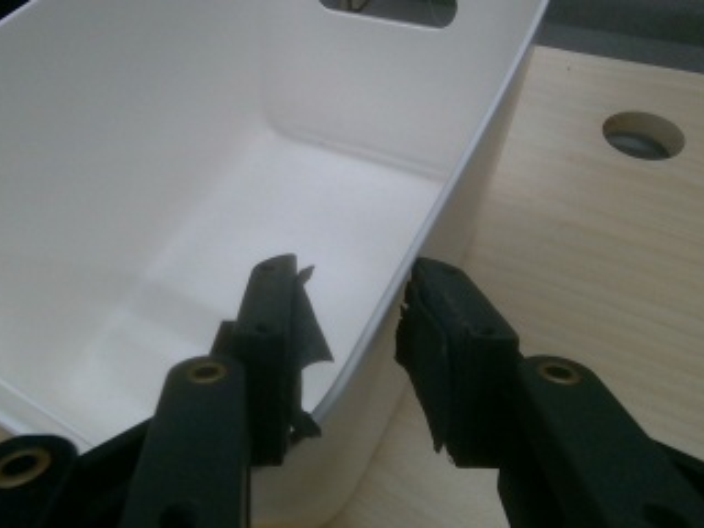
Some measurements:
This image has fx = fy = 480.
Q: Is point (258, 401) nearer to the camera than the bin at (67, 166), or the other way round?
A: Point (258, 401)
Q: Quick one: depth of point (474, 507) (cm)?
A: Roughly 20.7 cm
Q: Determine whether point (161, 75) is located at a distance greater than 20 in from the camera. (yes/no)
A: No
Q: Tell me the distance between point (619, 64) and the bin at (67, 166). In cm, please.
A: Roughly 39.1 cm
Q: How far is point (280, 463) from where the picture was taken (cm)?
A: Roughly 7.7 cm
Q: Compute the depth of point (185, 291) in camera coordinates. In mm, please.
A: Roughly 267 mm
